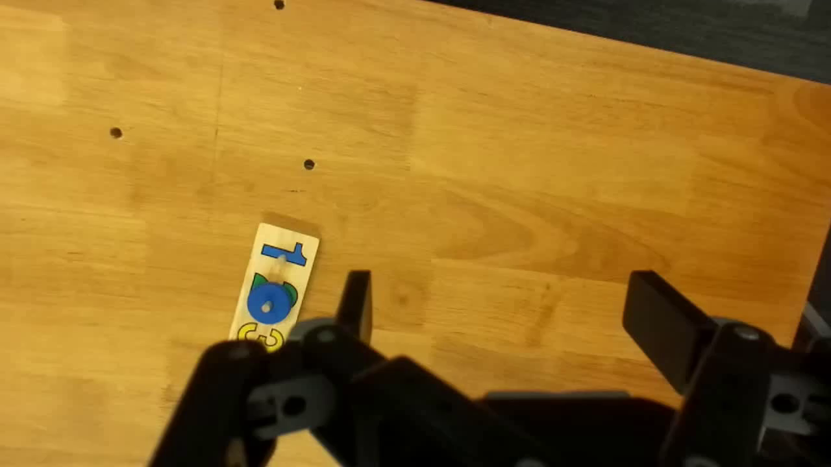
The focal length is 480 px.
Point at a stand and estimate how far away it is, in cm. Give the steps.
Position in the image: (298, 275)
Endpoints: (243, 279), (304, 296)
Apparent span = sqrt((304 - 243)**2 + (296 - 279)**2) = 63 px
Actual span ~ 5.5 cm
Distance = focal length * actual span / apparent span = 480 * 5.5 / 63 = 41.9 cm
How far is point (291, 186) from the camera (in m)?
0.420
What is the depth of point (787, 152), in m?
0.447
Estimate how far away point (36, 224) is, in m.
0.409
